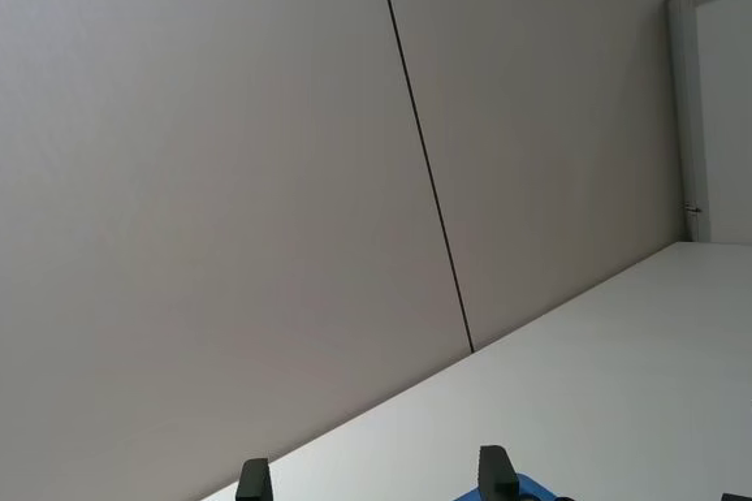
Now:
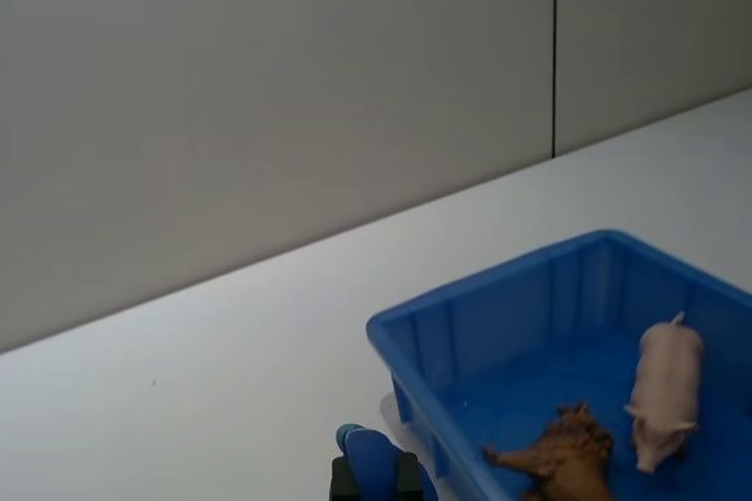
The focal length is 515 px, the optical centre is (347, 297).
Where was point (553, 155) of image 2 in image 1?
[472, 350]
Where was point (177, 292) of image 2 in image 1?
out of view
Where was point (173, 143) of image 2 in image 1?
[90, 407]
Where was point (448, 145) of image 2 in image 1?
[368, 359]
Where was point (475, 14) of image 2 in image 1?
[373, 247]
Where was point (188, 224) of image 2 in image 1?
[108, 483]
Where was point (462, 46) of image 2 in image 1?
[366, 274]
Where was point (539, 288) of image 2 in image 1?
out of view
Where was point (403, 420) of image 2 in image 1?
out of view
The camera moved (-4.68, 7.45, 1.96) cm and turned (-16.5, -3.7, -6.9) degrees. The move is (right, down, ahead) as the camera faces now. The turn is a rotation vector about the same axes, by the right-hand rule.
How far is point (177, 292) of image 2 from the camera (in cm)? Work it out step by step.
In image 1: out of view, so can't triangulate
Depth by eye ≈ 51.6 cm
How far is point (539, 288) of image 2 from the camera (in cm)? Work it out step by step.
In image 1: out of view, so can't triangulate
Depth by eye ≈ 32.2 cm
